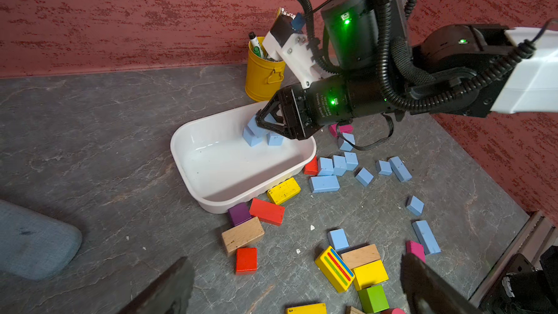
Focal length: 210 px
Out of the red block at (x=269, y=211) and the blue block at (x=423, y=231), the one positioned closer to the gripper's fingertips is the red block.
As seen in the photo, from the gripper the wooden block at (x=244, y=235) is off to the left.
